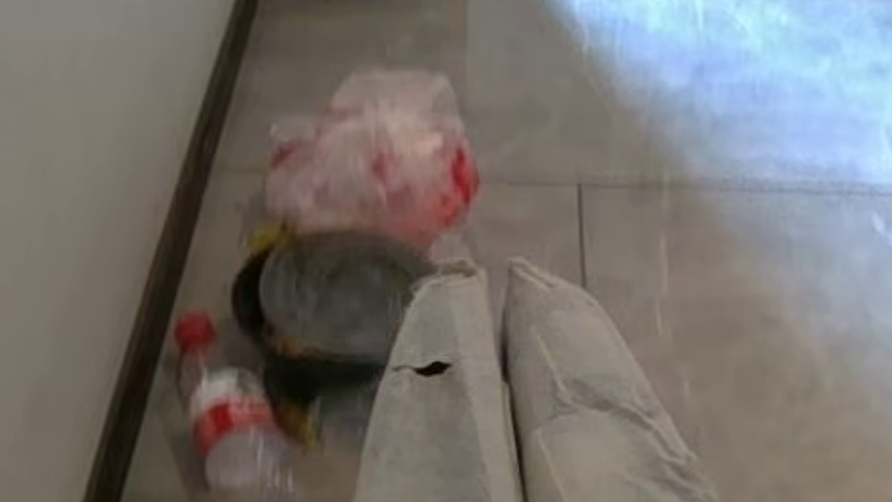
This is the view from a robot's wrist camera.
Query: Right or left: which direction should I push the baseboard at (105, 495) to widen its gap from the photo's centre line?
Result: Left
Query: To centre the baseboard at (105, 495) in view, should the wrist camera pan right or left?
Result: Left
